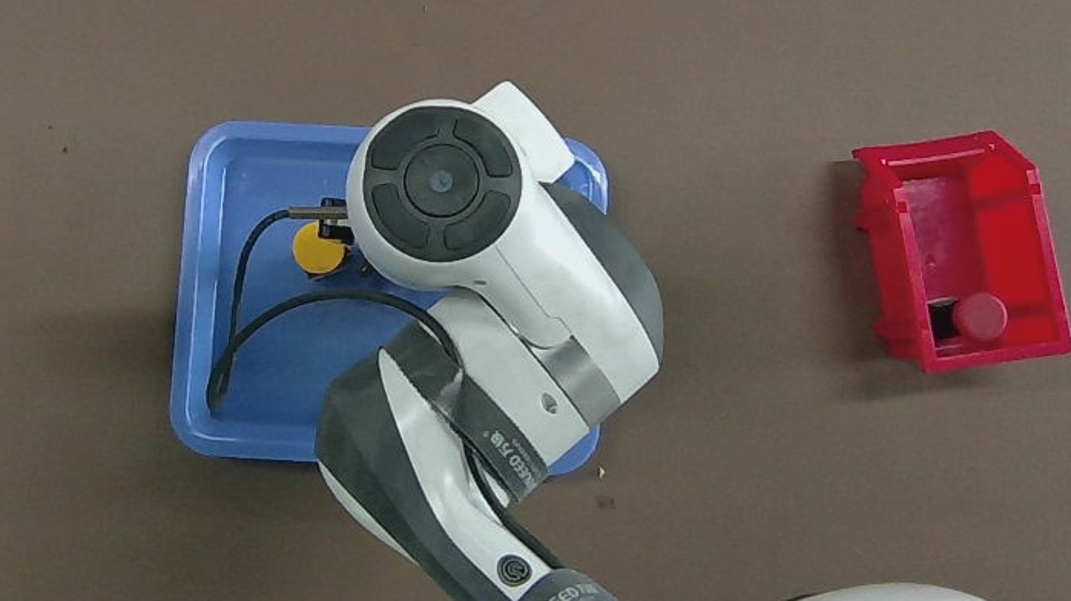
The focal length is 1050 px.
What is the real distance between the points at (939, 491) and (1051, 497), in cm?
9.0
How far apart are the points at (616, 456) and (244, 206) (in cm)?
36.1
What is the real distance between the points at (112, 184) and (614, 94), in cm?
42.3
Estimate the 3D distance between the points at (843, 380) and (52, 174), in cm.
66.4
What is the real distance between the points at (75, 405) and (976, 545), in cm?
72.4
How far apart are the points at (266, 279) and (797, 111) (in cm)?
46.0
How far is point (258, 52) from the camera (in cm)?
87.8
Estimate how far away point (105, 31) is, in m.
0.882
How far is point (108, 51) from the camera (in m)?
0.879
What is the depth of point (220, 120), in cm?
86.7
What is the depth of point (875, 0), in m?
0.879
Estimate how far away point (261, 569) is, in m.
0.829
